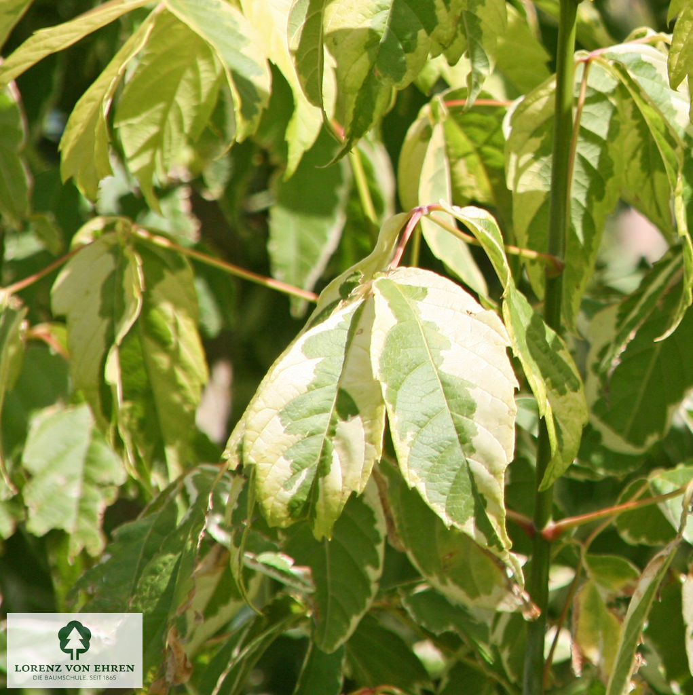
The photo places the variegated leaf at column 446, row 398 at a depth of 33 cm.
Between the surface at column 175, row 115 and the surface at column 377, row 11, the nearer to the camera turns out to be the surface at column 377, row 11.
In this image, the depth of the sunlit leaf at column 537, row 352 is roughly 35 cm.
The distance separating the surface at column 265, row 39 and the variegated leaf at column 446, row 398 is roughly 15 cm.
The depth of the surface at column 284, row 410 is 33 cm.
